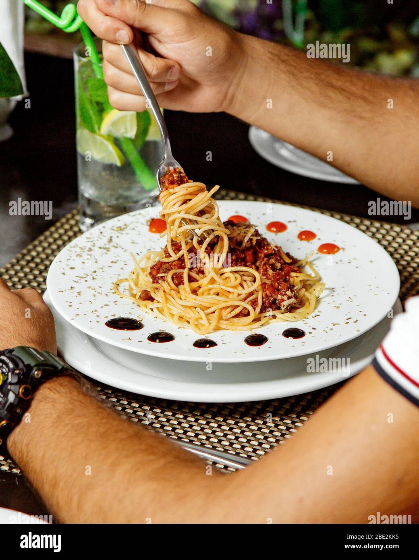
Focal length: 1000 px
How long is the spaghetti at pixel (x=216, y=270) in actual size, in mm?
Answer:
About 146 millimetres
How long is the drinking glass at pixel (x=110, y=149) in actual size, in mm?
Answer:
About 150 millimetres
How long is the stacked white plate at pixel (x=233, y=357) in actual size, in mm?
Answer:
About 240 millimetres
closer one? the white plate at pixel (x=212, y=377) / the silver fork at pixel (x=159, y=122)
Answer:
The white plate
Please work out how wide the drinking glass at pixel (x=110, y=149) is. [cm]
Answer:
About 7.3 centimetres
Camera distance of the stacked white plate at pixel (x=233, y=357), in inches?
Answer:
About 25.6 inches
